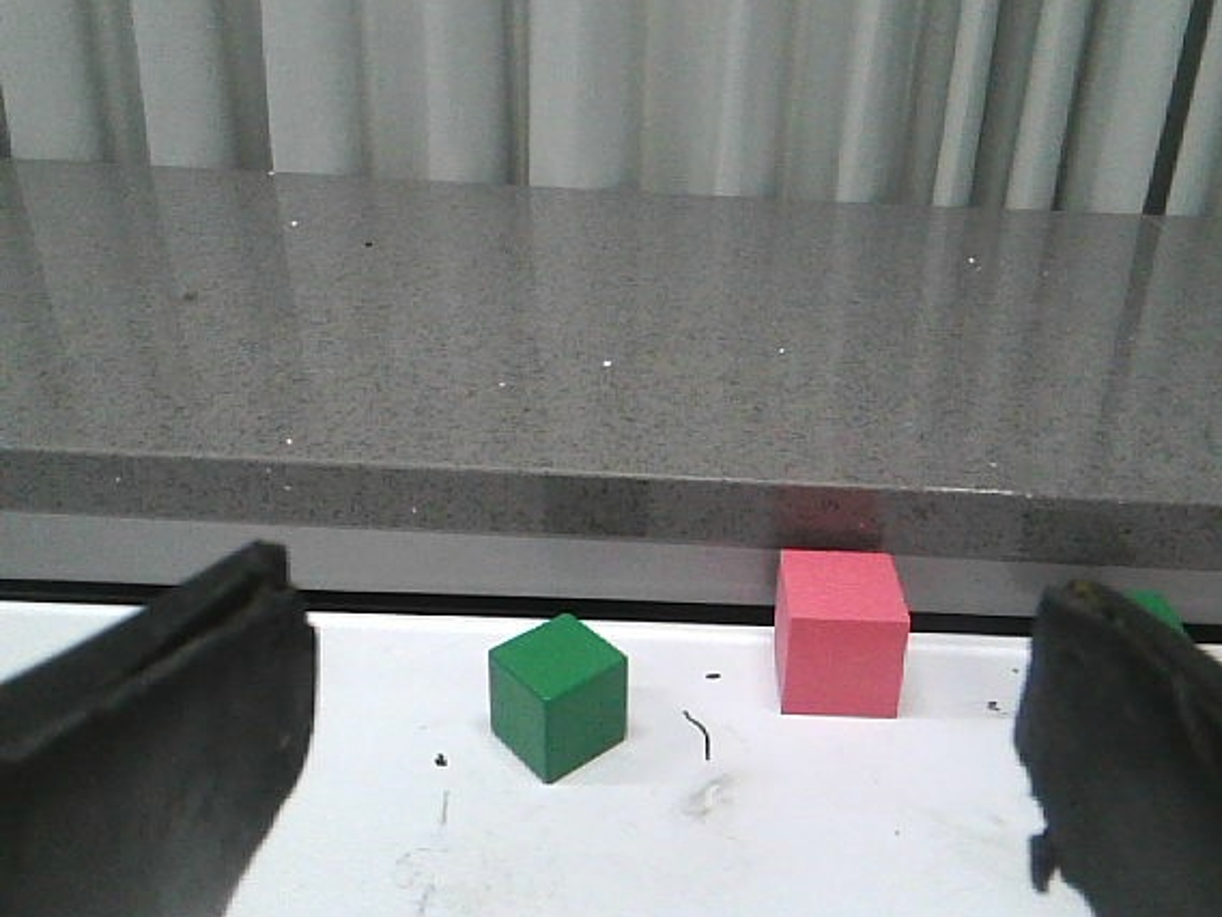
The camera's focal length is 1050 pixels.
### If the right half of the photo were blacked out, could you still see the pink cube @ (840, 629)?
no

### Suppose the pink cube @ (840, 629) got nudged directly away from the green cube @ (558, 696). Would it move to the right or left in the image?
right

